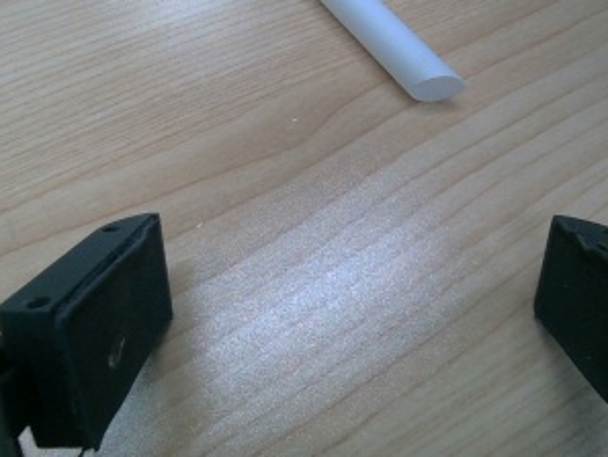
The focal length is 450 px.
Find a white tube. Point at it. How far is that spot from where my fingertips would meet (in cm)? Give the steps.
Where the fingertips would meet: at (365, 254), depth ≈ 11.2 cm
White tube: at (398, 46), depth ≈ 12.5 cm
Ahead = object depth − fingertip depth = 12.5 − 11.2 = 1.3 cm
Right of the fingertips ≈ 1.1 cm
Down from the fingertips ≈ -5.8 cm
Total distance = √(ahead² + right² + down²) = √(1.3² + 1.1² + (-5.8)²) = 6.0 cm
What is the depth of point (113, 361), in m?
0.072
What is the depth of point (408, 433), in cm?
9.1
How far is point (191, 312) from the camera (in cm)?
10.1
